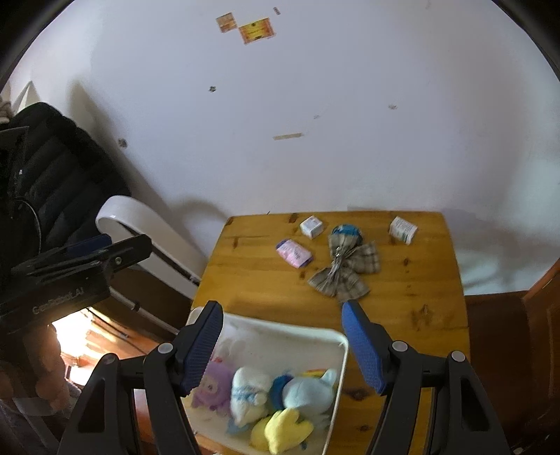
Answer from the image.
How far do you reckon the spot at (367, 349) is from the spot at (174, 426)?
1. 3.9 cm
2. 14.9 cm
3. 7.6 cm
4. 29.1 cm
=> 3
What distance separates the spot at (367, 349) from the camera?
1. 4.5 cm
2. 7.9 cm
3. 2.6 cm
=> 2
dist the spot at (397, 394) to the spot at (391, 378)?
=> 1.1 cm.
